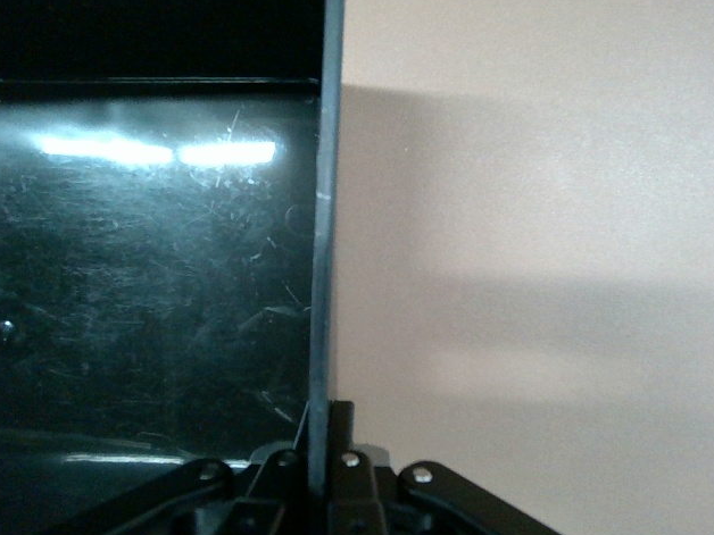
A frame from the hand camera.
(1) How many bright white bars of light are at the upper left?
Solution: Two bars
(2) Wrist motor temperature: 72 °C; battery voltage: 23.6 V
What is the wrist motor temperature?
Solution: The wrist motor temperature is 72 °C.
(3) For this image, is the camera closer to pixel (628, 394) or not, when compared with pixel (337, 28)? Yes or no?
Solution: No.
(4) Determine whether pixel (271, 297) or pixel (272, 488) is closer to the camera.
Solution: Looking at pixel (271, 297) and pixel (272, 488), the camera sits closer to pixel (272, 488).
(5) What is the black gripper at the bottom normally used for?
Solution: It is normally used for grasping and holding objects.
(6) The thin wall at (326, 223) further away than pixel (417, 340)? Yes or no?
Solution: No.
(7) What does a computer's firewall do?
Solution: A firewall monitors network traffic and blocks connections that its rules don't allow.
(8) camera to pixel (659, 407) distance pls
I need it in inches.
Solution: The camera sees pixel (659, 407) at a depth of 7.9 inches.
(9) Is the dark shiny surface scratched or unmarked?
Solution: The dark shiny surface is scratched.
